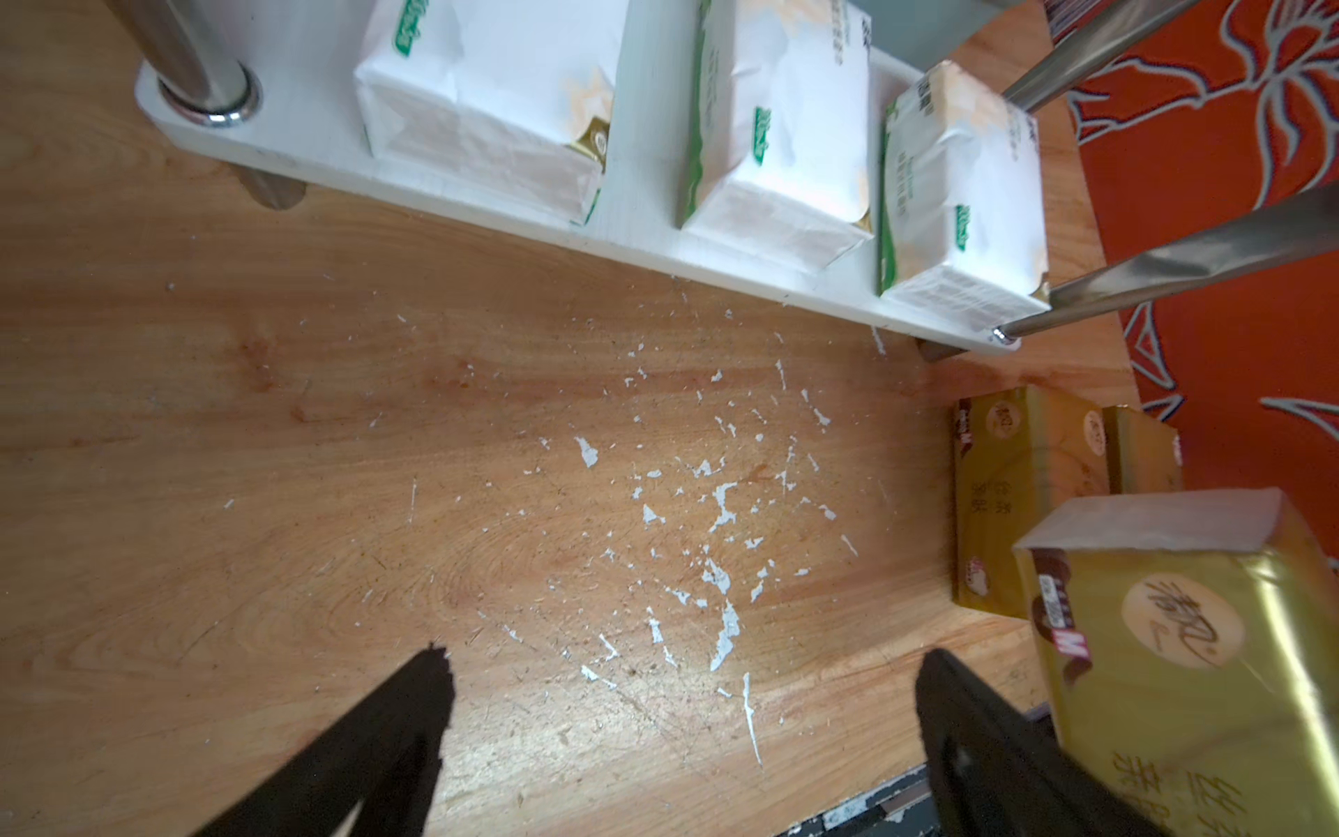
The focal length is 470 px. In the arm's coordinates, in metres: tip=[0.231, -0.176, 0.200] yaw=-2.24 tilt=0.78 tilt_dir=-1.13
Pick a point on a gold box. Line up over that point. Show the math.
Gold box: at (1183, 591)
Where the gripper would land: (544, 573)
Gap right in the picture ≈ 0.159 m
Gap up in the picture ≈ 0.006 m (as if seen from straight overhead; perspective puts the point's pixel below the landing spot)
Picture right, in the arm's axes = (cos(yaw), sin(yaw)) = (cos(-2.24), sin(-2.24)) = (-0.620, -0.784)
Picture up, in the arm's axes = (-sin(yaw), cos(yaw)) = (0.784, -0.620)
Move = gap right * picture right + gap up * picture up = 0.159 * (-0.620, -0.784) + 0.006 * (0.784, -0.620) = (-0.094, -0.128) m
Goal = tip + move = (0.231, -0.176) + (-0.094, -0.128) = (0.137, -0.304) m
Length of the move = sqrt((-0.094)^2 + (-0.128)^2) = 0.159 m
Lined up before moving (within 0.02 m)? 0.159 >= 0.02, so no
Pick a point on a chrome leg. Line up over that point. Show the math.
Chrome leg: at (211, 88)
Where the gripper would land: (544, 573)
Gap right in the picture ≈ -0.140 m
Gap up in the picture ≈ 0.174 m
Picture right, in the arm's axes = (cos(yaw), sin(yaw)) = (cos(-2.24), sin(-2.24)) = (-0.620, -0.784)
Picture up, in the arm's axes = (-sin(yaw), cos(yaw)) = (0.784, -0.620)
Move = gap right * picture right + gap up * picture up = -0.140 * (-0.620, -0.784) + 0.174 * (0.784, -0.620) = (0.223, 0.002) m
Goal = tip + move = (0.231, -0.176) + (0.223, 0.002) = (0.454, -0.174) m
Length of the move = sqrt(0.223^2 + 0.002^2) = 0.223 m
Lined up before moving (within 0.02 m)? 0.223 >= 0.02, so no
